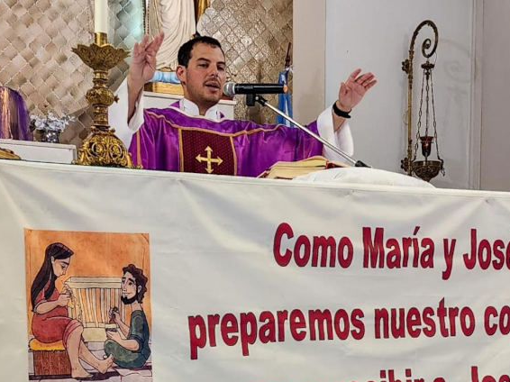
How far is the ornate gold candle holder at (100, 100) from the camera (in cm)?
225.4
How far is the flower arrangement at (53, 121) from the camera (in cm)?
567.2
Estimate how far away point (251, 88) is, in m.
2.826
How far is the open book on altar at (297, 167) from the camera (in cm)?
290.0
